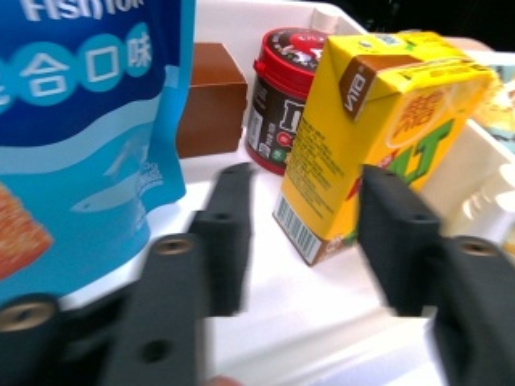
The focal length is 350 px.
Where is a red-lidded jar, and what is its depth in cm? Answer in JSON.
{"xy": [288, 95], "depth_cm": 19.4}
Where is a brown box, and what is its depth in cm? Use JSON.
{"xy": [211, 95], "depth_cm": 19.9}
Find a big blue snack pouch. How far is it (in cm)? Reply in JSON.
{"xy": [45, 121], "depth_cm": 9.9}
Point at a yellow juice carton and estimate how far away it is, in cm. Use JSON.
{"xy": [377, 121], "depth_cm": 12.7}
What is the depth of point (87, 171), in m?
0.118
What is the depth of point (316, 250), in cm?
18.0
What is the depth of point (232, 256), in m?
0.082
